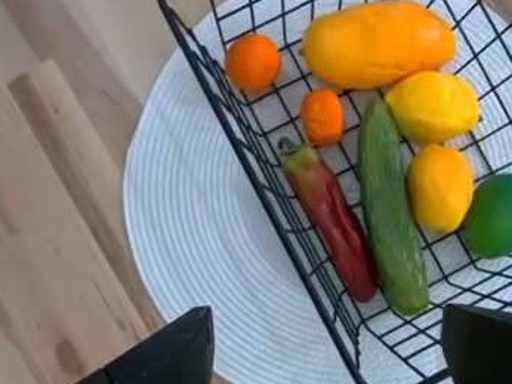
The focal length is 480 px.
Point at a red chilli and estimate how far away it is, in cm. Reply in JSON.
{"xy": [332, 229], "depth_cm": 35.8}
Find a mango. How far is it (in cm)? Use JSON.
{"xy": [378, 42], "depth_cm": 34.6}
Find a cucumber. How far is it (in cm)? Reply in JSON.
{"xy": [391, 211], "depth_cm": 35.4}
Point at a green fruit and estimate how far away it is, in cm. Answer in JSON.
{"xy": [499, 211], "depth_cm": 35.2}
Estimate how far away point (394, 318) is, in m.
0.389
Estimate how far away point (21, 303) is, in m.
0.382
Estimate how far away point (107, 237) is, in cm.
38.9
